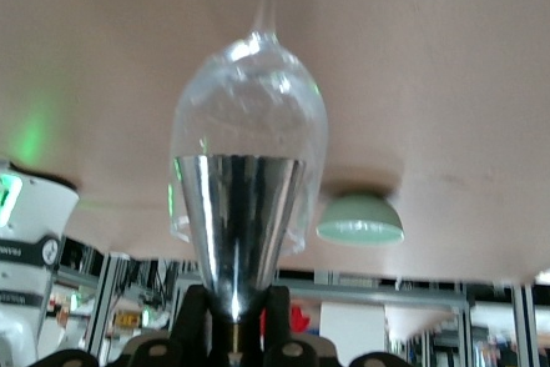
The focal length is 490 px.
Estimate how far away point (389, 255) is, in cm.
112.2
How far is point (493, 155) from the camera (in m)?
0.57
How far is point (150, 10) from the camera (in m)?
0.39
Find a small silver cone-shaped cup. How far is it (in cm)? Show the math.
Pixel: (240, 197)
Edges: (240, 156), (240, 321)
Size in the image = 321 - 156 = 165 px
Real size: about 4.8 cm
Depth = focal length * real size / size in the image = 490 * 4.8 / 165 = 14.3 cm
